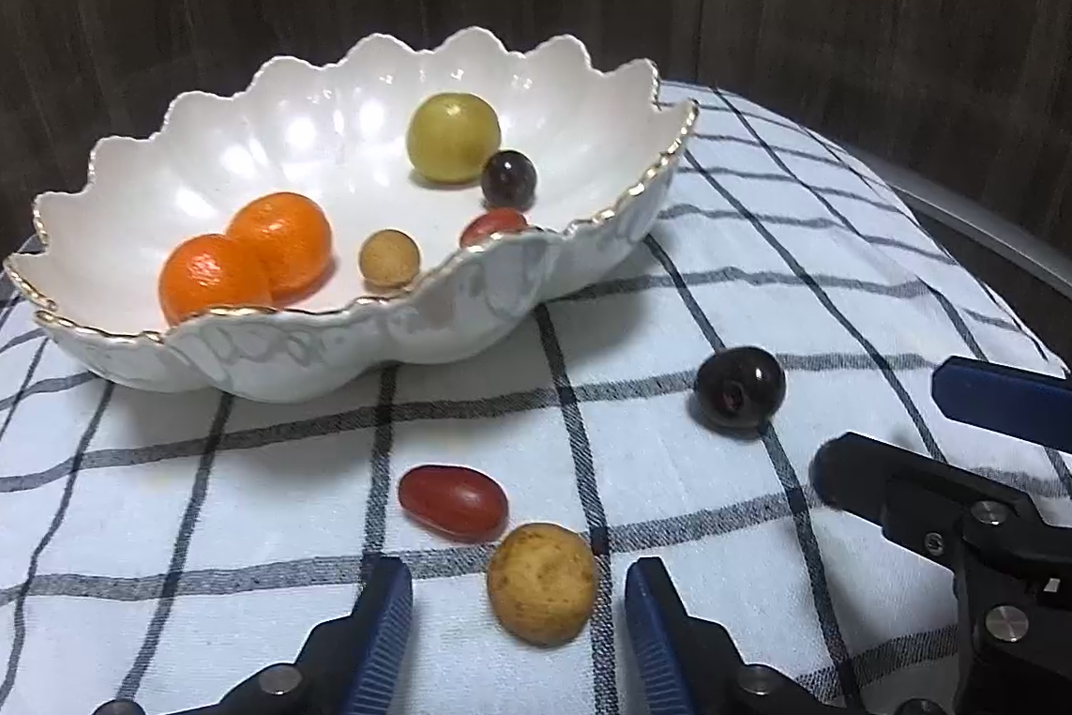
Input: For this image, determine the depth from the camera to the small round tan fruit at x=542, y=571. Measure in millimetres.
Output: 119 mm
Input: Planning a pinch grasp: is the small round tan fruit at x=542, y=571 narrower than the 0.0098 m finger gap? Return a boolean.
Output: False
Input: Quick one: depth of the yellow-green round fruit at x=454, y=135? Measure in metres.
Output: 0.243 m
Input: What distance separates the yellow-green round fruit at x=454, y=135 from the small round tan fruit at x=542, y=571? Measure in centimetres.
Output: 20.9 cm
